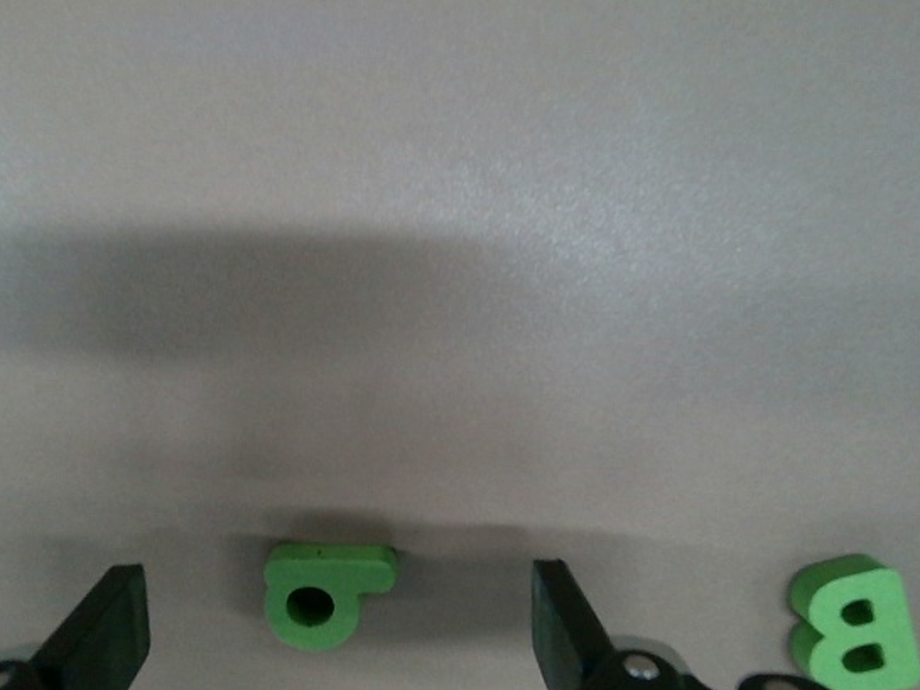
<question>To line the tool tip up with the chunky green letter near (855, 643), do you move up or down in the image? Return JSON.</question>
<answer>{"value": "down"}</answer>
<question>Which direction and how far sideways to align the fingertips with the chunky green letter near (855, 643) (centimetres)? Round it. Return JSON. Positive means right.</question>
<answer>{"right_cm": 12}</answer>
